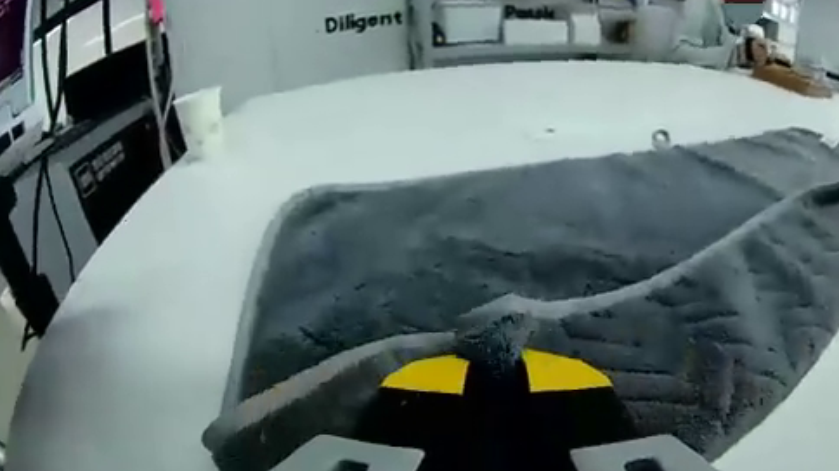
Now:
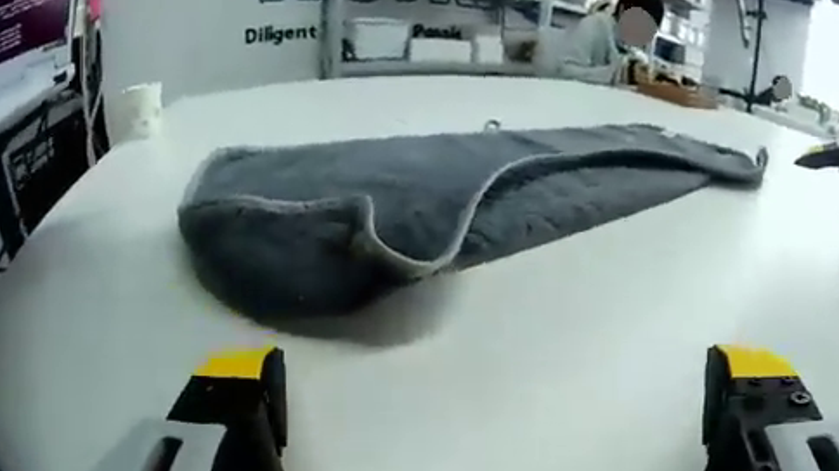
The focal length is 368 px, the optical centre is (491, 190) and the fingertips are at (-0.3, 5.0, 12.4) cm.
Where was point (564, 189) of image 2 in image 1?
[811, 256]
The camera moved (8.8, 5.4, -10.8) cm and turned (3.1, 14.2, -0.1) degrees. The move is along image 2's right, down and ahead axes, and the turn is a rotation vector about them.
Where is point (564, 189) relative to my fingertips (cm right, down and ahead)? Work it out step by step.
In image 1: (811, 256)
Lens distortion: too large to triangulate
Depth by eye ≈ 30.0 cm
Right of the camera = (x - centre x) * depth / focal length = (564 - 491) * 30.0 / 368 = 6.0 cm
Down from the camera = (y - centre y) * depth / focal length = (189 - 190) * 30.0 / 368 = -0.1 cm
From the fingertips = (right, down, depth) - fingertips = (6.0, -0.1, 30.0) - (-0.3, 5.0, 12.4) = (6.3, -5.1, 17.6) cm
Between the fingers? no
